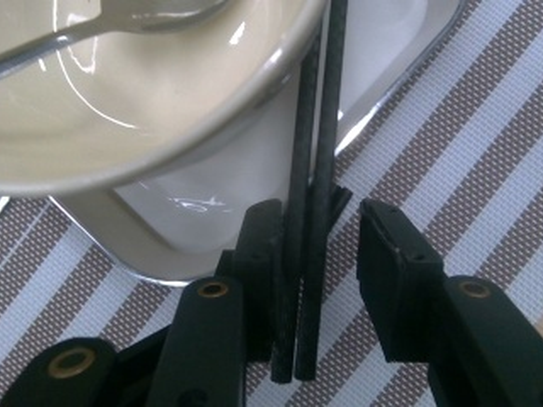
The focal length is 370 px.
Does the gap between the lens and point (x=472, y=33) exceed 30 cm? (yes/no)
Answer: no
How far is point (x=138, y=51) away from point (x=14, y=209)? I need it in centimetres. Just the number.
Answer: 7.7
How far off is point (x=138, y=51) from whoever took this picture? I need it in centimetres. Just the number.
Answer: 12.7
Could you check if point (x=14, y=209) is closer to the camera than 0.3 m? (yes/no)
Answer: yes
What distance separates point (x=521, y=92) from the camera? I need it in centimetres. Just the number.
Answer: 12.6
